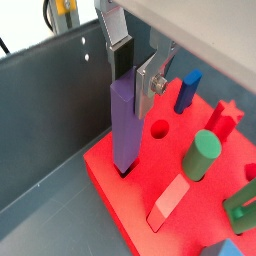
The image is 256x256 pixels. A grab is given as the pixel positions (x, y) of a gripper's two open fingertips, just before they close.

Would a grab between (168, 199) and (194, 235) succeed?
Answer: No

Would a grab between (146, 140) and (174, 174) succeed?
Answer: No

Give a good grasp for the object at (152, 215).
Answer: [[153, 190], [178, 223]]

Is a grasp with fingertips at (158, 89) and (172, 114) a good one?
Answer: No

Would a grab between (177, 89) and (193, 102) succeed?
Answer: Yes

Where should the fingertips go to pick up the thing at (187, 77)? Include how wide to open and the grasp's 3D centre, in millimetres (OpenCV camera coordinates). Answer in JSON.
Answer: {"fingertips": [[177, 87], [194, 103]], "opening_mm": 38, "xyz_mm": [108, -44, 276]}

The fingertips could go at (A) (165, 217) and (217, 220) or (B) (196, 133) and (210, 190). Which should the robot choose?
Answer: B

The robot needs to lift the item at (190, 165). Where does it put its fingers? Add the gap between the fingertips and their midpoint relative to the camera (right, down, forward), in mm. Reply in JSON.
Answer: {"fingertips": [[181, 142], [215, 177]], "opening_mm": 55, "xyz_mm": [102, 33, 219]}

